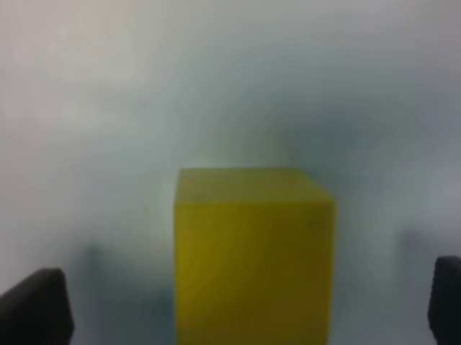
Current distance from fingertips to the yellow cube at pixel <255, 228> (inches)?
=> 0.7 in
